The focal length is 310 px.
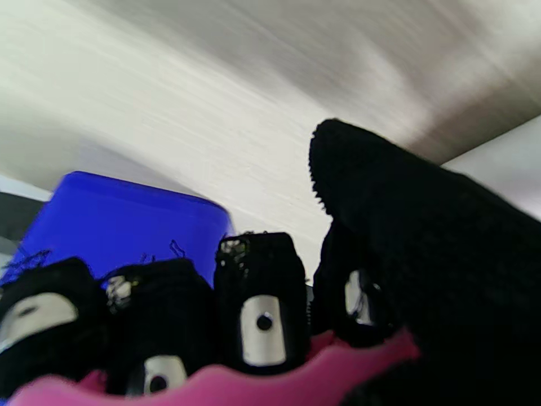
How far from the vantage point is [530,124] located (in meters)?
0.105

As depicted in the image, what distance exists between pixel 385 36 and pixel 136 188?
0.213 meters

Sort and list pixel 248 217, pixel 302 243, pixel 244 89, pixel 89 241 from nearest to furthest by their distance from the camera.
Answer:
pixel 244 89
pixel 89 241
pixel 248 217
pixel 302 243

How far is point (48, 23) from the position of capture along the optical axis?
114 mm

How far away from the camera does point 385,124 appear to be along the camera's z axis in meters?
0.124

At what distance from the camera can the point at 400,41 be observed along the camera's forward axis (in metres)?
0.091

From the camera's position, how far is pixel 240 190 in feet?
0.709

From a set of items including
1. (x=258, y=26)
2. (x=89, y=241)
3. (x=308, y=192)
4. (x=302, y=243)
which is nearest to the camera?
(x=258, y=26)

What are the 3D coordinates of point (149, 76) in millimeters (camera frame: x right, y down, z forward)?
(-51, -53, 129)

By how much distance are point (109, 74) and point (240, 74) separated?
0.061m

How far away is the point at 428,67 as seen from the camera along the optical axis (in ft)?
0.318

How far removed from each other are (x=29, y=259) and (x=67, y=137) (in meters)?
0.095

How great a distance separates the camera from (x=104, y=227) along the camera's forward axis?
230 millimetres

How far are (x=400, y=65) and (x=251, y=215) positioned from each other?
0.587 ft

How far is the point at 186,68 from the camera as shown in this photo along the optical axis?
0.120 metres

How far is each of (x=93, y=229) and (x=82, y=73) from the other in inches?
5.12

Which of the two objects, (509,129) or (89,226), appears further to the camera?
(89,226)

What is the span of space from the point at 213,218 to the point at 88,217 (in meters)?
0.094

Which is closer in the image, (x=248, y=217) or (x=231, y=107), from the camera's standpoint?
(x=231, y=107)

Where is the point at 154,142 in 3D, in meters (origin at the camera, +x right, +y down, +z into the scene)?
(-0.068, -0.035, 0.180)

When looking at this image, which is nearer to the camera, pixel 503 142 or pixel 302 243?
pixel 503 142

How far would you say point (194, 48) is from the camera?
11.0 centimetres

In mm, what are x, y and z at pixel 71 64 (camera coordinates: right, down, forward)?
(-86, -60, 132)
